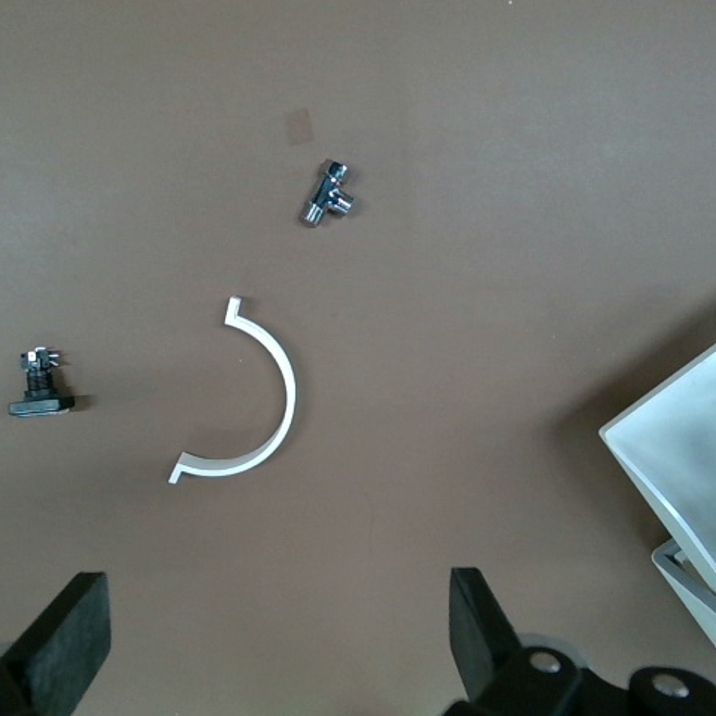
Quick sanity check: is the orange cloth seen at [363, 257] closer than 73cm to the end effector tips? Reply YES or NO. I don't see the orange cloth anywhere in the frame.
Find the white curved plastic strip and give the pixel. [290, 394]
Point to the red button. I can't tell, because I don't see any red button.
